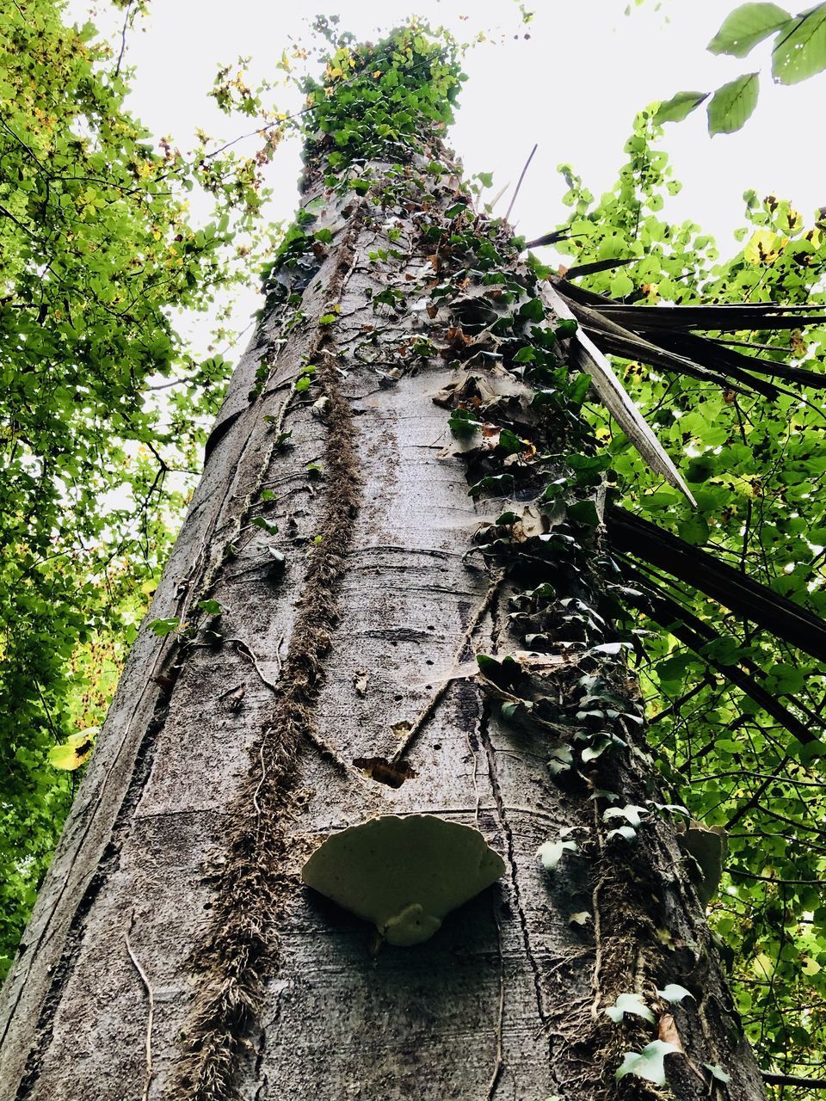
In actual size, not how it looks in the picture, is the green leaf at pixel (648, 1061) or the shelf mushroom at pixel (403, 872) bigger? Answer: the shelf mushroom
distance from the shelf mushroom at pixel (403, 872) to the green leaf at pixel (648, 1061)? Answer: about 10.5 in
